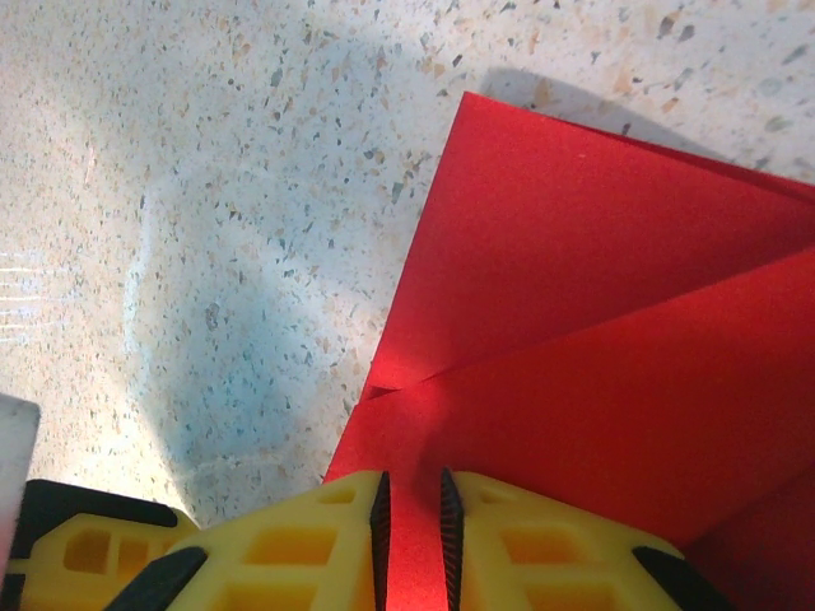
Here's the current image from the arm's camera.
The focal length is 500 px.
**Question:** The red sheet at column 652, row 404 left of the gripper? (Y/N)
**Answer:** N

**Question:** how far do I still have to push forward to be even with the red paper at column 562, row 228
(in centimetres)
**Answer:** 0.9

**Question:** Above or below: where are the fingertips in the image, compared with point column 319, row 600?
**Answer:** above

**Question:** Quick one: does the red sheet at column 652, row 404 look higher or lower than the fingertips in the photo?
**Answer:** higher

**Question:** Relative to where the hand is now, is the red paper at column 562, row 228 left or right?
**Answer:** right

